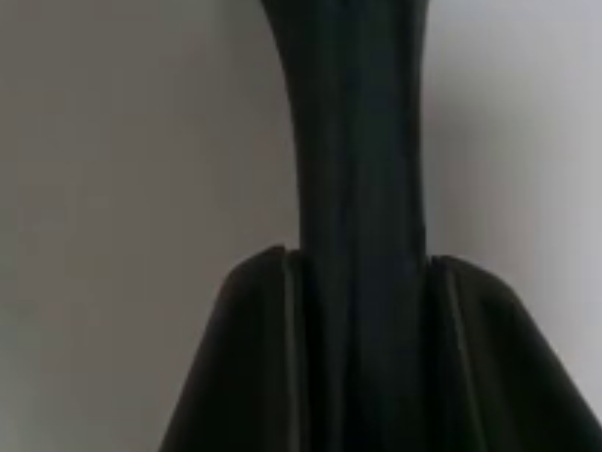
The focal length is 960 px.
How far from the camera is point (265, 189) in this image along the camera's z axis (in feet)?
0.557

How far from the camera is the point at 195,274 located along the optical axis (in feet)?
0.555

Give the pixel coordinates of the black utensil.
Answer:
[345,80]

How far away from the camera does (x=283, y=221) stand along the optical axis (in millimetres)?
171

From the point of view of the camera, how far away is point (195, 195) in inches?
6.65

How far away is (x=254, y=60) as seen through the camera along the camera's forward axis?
0.553ft

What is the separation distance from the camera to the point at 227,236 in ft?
0.556
